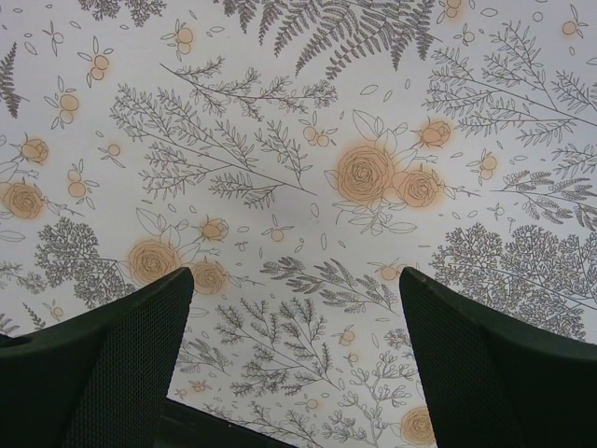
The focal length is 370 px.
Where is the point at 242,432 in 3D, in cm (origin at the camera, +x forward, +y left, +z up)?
(31.4, 4.9, -17.6)

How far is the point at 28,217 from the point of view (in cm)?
27.3

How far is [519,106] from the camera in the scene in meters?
0.25

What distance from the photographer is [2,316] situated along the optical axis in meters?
0.29

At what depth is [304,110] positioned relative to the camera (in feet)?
0.83

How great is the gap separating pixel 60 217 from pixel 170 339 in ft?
0.68

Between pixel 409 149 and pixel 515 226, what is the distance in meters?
0.10

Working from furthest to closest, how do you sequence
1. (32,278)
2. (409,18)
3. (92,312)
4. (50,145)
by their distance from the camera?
(32,278)
(50,145)
(409,18)
(92,312)

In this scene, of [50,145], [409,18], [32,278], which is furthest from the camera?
[32,278]

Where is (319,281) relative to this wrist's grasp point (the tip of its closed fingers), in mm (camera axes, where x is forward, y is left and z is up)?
(132, -17, -22)

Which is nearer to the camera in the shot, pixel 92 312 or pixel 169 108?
pixel 92 312

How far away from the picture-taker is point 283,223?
10.68 inches

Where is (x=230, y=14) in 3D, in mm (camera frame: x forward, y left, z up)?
(240, 45, 141)

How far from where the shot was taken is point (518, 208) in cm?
26.6

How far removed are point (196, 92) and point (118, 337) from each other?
204mm

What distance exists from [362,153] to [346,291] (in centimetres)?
10.5

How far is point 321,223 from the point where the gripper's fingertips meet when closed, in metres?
0.12

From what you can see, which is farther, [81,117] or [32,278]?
[32,278]

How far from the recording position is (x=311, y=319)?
0.29m

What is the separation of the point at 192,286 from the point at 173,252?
13.7 cm

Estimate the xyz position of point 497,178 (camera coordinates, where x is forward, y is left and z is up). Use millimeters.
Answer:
(261, -143, 36)

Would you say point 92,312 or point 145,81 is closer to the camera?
point 92,312

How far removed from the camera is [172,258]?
0.28 metres

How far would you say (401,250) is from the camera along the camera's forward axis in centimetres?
27.5

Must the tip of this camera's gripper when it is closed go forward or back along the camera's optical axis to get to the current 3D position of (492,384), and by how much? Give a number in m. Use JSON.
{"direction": "back", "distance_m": 0.071}

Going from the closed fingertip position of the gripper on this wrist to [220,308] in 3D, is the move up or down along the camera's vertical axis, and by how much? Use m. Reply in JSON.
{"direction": "down", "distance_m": 0.044}

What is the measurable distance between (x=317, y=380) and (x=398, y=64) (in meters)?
0.25
